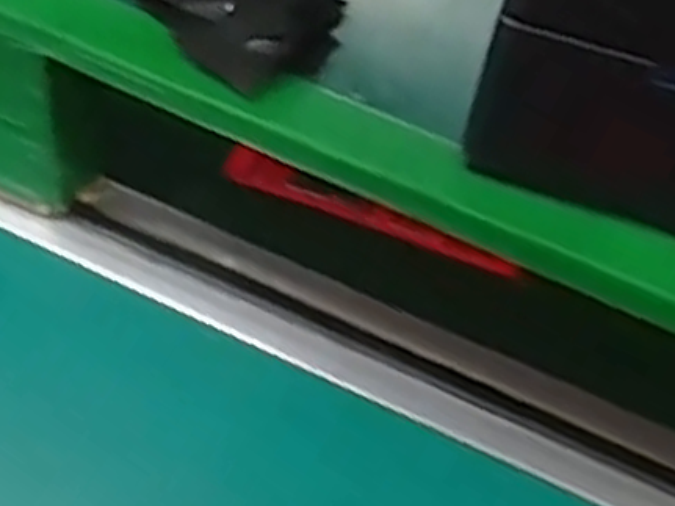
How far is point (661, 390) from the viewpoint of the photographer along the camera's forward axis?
1.979ft

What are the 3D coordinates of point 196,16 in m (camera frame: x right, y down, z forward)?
(-0.043, -0.073, 0.342)

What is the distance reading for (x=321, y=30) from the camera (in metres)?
0.346

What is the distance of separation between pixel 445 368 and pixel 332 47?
0.168 m

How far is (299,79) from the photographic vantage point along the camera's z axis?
0.339 m

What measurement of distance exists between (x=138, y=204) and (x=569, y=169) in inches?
6.80

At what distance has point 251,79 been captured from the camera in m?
0.337

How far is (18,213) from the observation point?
1.397 ft

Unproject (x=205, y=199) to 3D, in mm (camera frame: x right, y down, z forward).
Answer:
(-60, -24, 511)

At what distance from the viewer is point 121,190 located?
43.7 centimetres

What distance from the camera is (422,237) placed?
437 millimetres

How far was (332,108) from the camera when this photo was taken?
1.102ft

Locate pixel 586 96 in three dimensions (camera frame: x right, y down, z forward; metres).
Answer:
(0.073, -0.046, 0.338)

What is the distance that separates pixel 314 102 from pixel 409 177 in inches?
1.43

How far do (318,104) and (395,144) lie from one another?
26 millimetres

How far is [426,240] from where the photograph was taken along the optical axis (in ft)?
1.437

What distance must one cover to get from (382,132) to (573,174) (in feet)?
0.199

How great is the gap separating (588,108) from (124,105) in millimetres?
219
